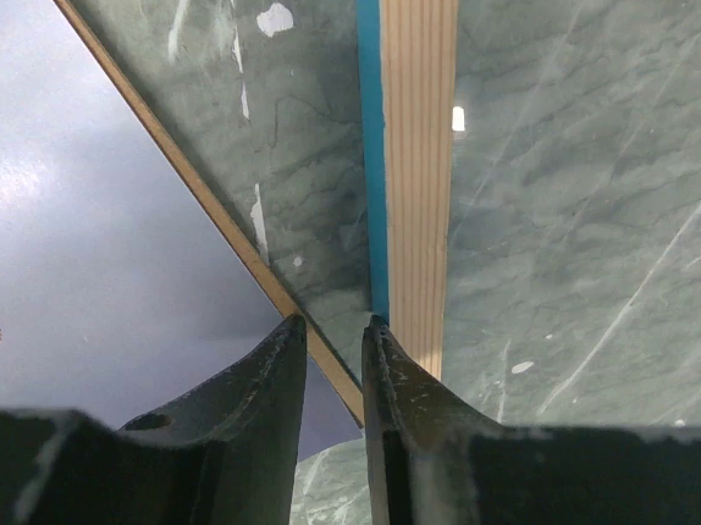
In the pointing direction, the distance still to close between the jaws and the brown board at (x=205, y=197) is 0.8 cm.
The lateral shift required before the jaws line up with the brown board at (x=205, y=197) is 2.9 cm to the left.
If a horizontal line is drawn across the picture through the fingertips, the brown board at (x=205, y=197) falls above it.
